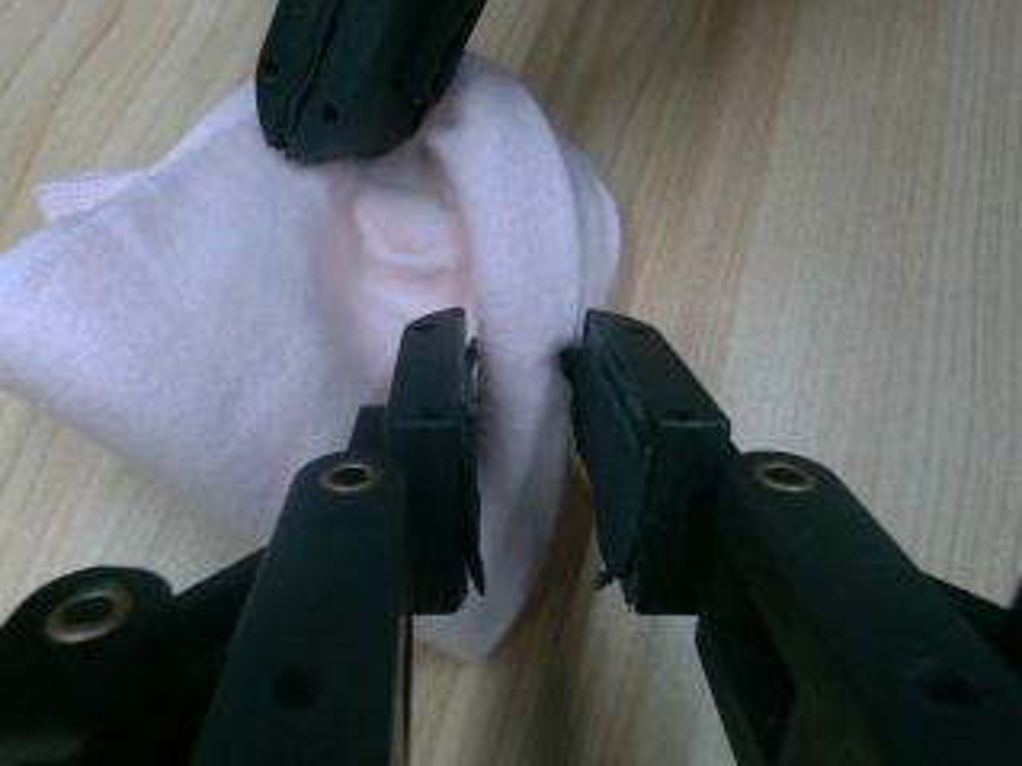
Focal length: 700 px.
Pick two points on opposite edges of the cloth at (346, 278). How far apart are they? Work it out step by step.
Physical size: about 7.8 cm
Edge pixels: (207, 507), (479, 61)
Size in pixels = sqrt((479 - 207)^2 + (507 - 61)^2) = 522 px
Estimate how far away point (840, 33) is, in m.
0.145
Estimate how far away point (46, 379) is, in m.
0.083
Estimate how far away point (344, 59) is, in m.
0.099
